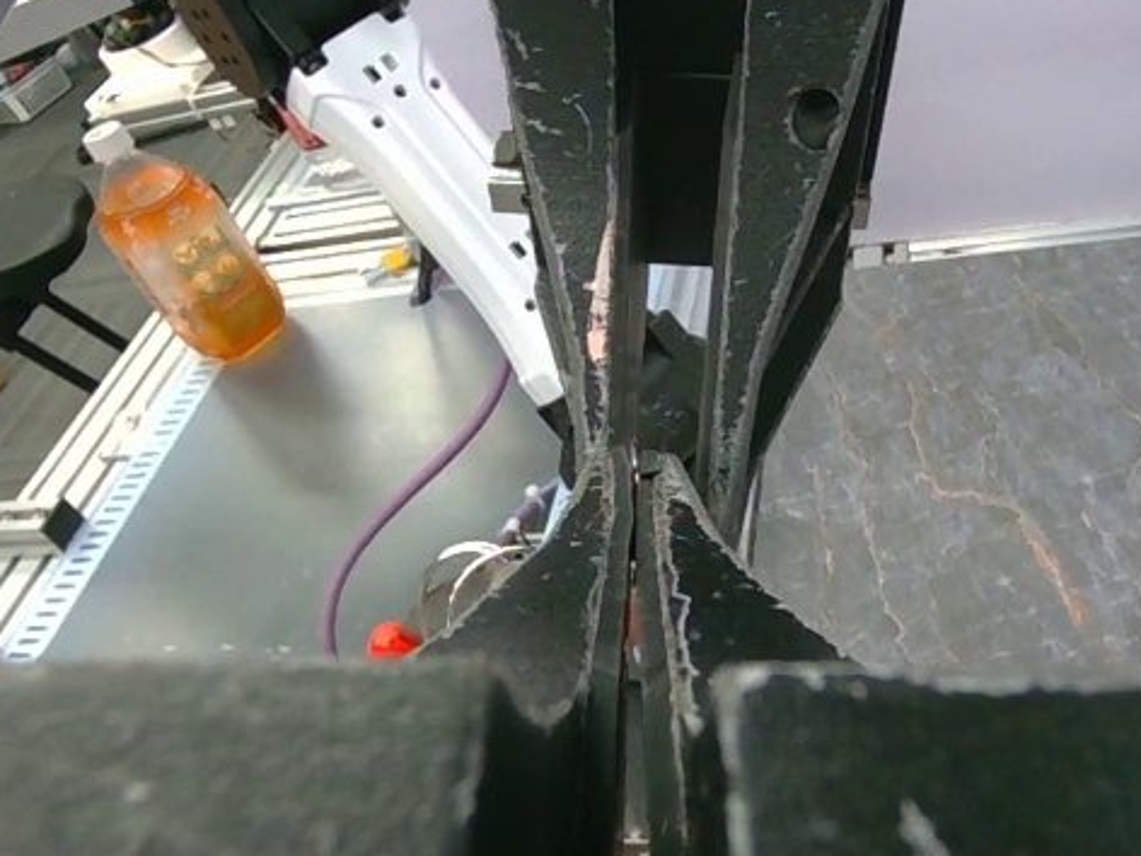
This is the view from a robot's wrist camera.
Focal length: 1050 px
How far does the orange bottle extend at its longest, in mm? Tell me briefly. Best guess, 204mm.
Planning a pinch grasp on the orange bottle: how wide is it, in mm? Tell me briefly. 85mm
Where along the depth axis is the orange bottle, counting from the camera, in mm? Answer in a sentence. The depth is 772mm.
